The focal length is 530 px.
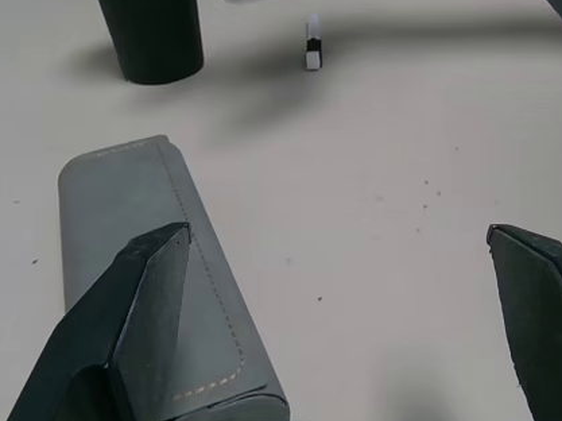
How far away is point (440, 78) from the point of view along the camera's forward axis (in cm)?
34.4

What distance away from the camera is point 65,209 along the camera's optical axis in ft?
0.733

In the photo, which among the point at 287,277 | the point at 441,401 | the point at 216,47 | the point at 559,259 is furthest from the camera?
the point at 216,47

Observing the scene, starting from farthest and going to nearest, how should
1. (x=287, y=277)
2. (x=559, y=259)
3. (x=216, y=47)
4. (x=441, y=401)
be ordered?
(x=216, y=47) > (x=287, y=277) > (x=441, y=401) > (x=559, y=259)

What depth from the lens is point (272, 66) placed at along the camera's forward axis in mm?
386

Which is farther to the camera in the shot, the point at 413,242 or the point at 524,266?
the point at 413,242

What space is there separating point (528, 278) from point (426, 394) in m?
0.076

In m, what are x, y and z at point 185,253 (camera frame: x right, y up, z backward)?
(-0.022, -0.010, -0.126)

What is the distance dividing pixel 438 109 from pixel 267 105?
0.106 m

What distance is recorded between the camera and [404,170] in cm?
26.3

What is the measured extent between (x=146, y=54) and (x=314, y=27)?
14.0 cm

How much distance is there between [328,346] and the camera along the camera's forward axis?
183mm

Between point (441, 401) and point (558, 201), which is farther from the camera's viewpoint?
point (558, 201)

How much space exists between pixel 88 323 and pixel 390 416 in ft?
0.351

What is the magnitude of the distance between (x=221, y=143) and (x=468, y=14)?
26.5 centimetres

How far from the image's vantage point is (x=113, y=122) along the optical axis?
0.341 meters

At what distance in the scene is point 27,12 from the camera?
1.862 ft

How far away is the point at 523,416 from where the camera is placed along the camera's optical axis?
0.506 feet

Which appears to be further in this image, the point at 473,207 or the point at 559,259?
the point at 473,207

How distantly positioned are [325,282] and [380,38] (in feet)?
0.881

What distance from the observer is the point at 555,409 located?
0.090 meters

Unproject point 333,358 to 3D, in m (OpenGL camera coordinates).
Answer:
(0.018, -0.050, -0.179)

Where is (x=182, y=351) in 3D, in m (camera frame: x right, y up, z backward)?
(-0.029, -0.041, -0.158)
